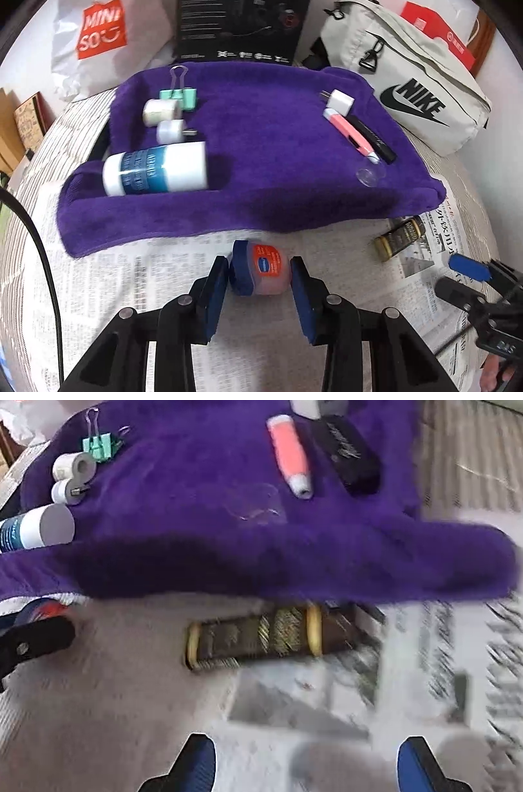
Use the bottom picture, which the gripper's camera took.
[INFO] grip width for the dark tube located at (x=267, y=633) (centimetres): 2.4
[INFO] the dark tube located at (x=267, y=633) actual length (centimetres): 8.8
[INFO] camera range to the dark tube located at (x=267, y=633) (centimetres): 16.7
